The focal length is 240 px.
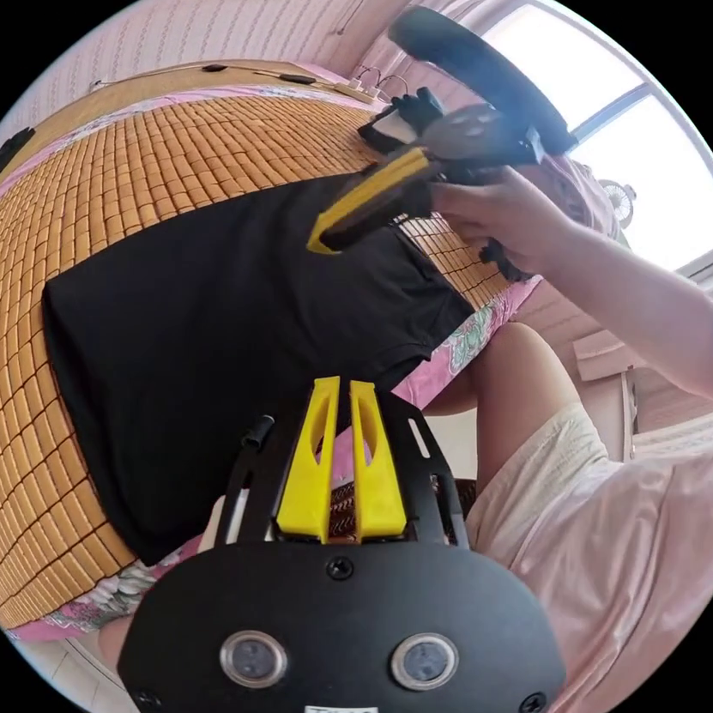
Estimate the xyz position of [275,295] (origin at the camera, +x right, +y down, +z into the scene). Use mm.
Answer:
(-75, -58, 216)

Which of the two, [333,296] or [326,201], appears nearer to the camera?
[333,296]

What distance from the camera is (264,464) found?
71 millimetres

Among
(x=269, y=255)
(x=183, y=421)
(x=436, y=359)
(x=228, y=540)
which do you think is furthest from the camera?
(x=436, y=359)

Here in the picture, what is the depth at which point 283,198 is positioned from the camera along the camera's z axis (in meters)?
0.263

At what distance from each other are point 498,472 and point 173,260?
0.431m

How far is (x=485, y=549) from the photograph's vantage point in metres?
0.196

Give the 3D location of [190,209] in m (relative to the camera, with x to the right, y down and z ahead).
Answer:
(-0.189, -0.176, 0.212)

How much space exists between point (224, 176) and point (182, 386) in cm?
28.7

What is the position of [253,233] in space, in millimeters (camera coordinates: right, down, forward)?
(-109, -134, 229)

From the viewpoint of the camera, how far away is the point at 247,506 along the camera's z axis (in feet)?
0.187

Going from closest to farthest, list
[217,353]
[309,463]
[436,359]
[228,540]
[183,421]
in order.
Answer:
[228,540] → [309,463] → [183,421] → [217,353] → [436,359]

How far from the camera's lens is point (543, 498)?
18.7cm

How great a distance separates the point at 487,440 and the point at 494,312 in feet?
0.754

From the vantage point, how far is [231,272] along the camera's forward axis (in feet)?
0.670

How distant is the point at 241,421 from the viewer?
16.8 centimetres

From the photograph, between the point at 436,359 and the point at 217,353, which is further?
the point at 436,359

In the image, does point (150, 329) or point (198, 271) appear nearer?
point (150, 329)

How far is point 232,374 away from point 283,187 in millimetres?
257

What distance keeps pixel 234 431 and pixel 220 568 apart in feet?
0.461

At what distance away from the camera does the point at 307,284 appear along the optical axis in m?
0.234

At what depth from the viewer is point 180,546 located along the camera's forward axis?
0.115 meters

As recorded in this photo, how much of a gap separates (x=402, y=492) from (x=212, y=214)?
1.000 ft
